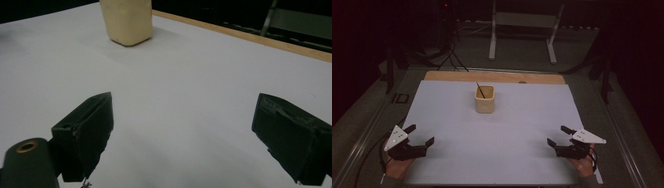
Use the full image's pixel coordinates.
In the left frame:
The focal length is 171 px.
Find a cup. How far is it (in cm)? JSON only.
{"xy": [127, 20], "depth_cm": 32.0}
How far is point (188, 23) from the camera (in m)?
0.522
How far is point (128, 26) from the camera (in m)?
0.327
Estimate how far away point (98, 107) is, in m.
0.077
